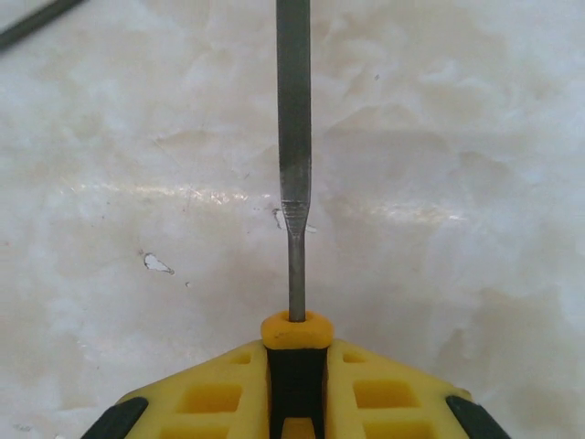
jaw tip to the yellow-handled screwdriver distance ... 10 mm
